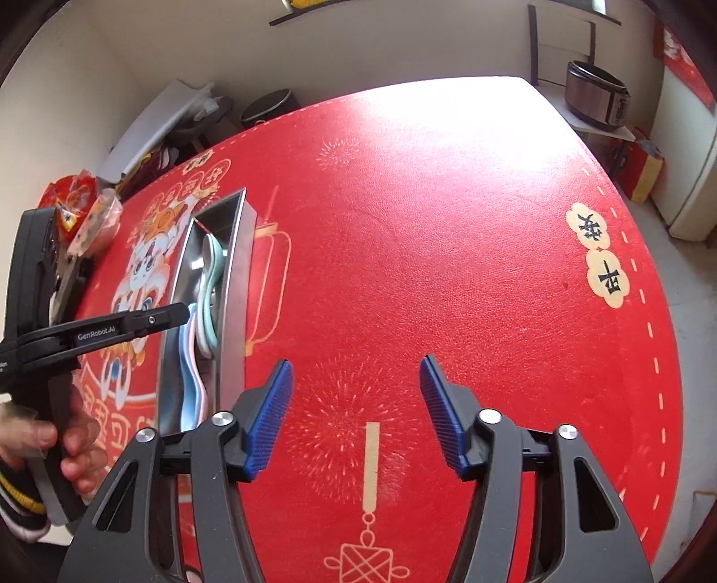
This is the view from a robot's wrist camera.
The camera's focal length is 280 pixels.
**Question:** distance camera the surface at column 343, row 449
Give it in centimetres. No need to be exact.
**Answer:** About 18 cm.

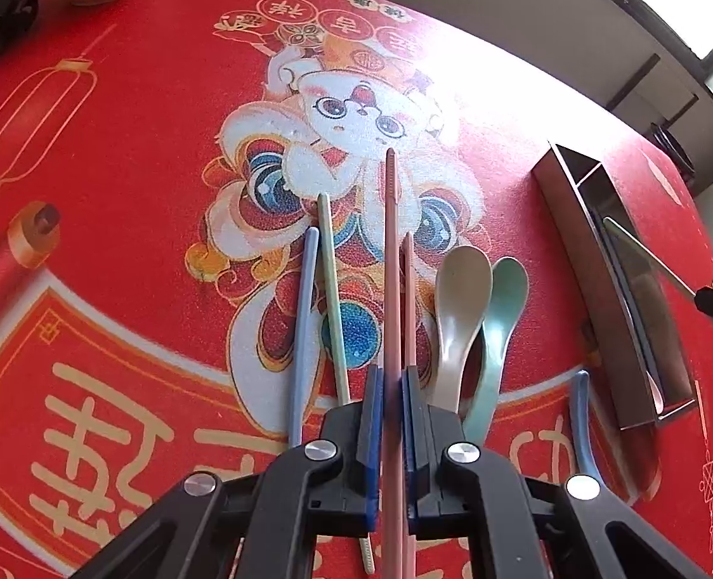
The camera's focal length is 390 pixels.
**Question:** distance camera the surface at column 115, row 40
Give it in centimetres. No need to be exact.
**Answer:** About 26 cm.

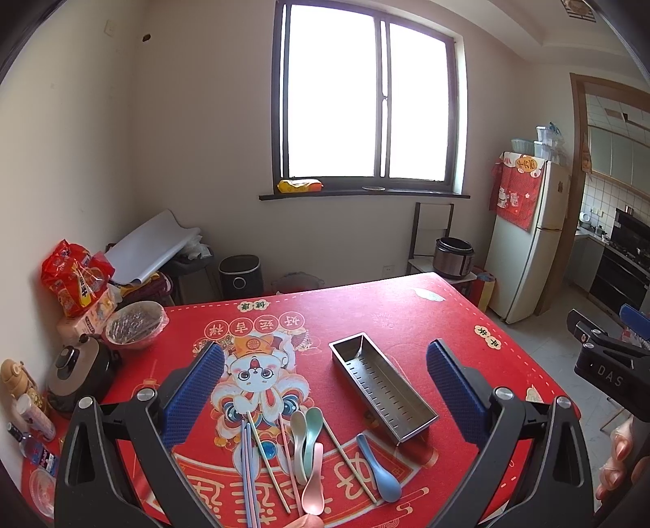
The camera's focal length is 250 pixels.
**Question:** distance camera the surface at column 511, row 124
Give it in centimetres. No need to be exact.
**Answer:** About 143 cm.

